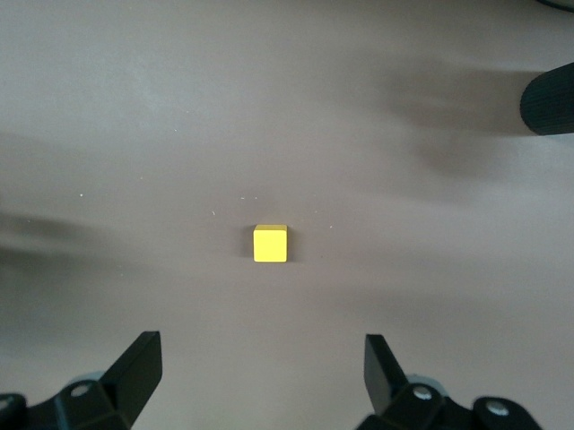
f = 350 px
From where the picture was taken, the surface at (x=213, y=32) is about 52.0 centimeters away.
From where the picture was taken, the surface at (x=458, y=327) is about 59.7 centimeters away.
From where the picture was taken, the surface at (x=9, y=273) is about 59.2 centimeters away.
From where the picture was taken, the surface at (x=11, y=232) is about 57.9 centimeters away.
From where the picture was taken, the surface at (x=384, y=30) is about 51.6 centimeters away.
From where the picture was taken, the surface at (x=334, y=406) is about 62.7 centimeters away.
